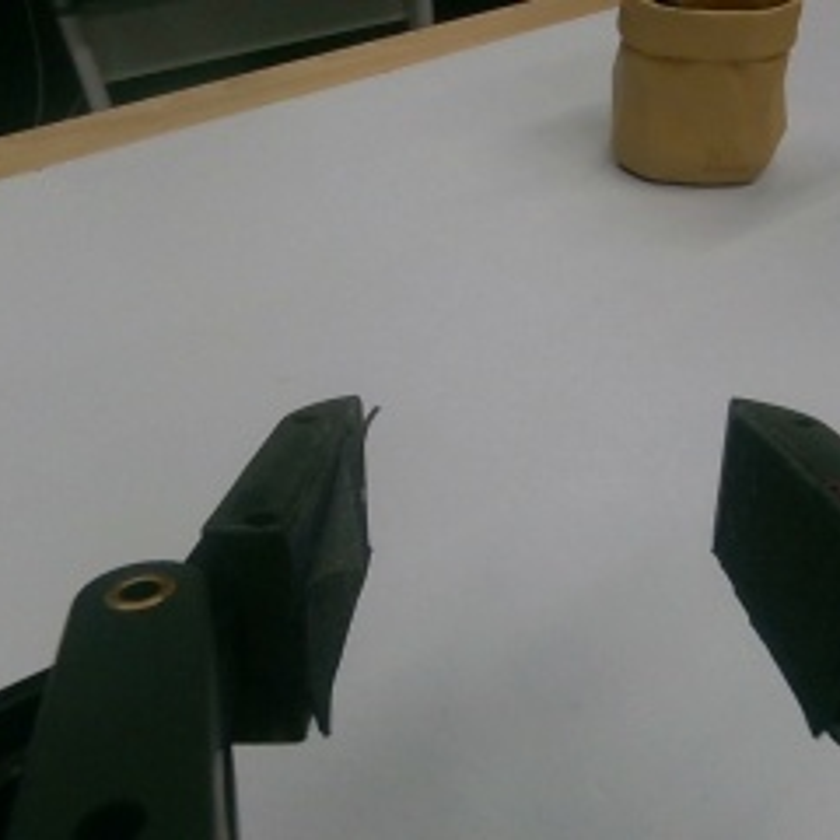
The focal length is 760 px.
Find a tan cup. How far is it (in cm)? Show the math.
Location: (701, 57)
Edge pixels: (614, 92), (782, 92)
Size in pixels = 782 - 614 = 168 px
True size ≈ 7.3 cm
Distance = focal length · true size / size in pixels = 760 · 7.3 / 168 = 33.0 cm
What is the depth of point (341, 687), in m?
0.19
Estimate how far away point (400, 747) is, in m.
0.18
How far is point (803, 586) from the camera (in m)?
0.08
